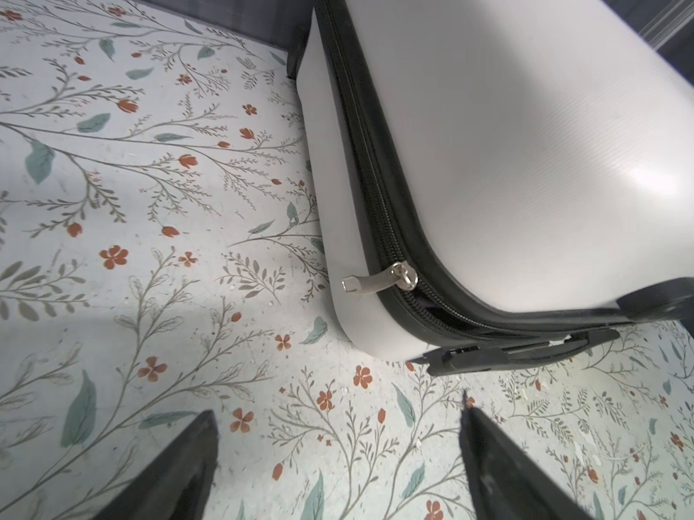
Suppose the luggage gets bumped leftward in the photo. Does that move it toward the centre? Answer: yes
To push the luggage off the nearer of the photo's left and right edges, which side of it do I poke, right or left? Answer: left
